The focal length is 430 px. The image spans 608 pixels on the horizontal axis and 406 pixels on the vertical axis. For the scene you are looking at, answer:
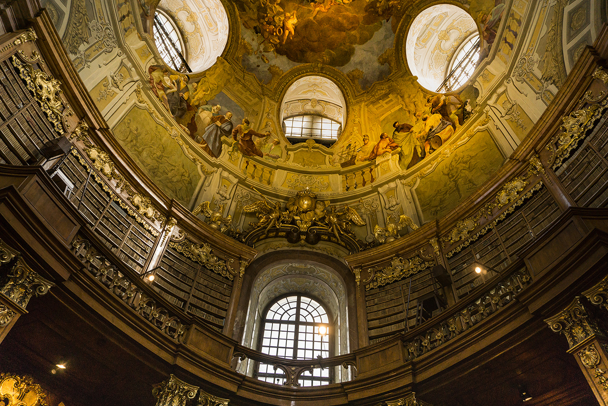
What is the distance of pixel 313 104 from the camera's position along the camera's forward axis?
19.0 m

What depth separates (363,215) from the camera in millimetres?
14297

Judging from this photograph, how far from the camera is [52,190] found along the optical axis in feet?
22.8

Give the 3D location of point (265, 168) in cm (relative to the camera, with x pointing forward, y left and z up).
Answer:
(1561, 141, 126)

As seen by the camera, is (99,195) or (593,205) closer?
(593,205)

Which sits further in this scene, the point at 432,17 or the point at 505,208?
the point at 432,17

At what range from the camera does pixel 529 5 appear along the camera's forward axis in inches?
433

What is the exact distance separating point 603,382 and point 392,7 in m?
14.7

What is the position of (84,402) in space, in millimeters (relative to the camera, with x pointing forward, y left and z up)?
(7974, 4086, -3702)

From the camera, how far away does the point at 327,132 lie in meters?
18.6

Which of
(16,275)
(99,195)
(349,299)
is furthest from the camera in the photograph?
(349,299)

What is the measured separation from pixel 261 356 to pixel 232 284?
2.58 meters

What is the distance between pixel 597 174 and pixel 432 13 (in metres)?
10.3

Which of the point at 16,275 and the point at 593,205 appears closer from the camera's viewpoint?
the point at 16,275

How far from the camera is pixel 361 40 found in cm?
1721

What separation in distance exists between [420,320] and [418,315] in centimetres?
13

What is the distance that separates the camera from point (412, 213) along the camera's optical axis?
518 inches

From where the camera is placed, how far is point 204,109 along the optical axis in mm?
14906

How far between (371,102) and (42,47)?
11581mm

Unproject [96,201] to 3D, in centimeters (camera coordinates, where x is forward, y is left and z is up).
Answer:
(938, 453, 4)

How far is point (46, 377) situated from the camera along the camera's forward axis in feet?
24.8

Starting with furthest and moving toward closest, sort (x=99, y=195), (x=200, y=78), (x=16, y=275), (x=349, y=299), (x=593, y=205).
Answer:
(x=200, y=78)
(x=349, y=299)
(x=99, y=195)
(x=593, y=205)
(x=16, y=275)

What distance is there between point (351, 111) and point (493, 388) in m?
12.1
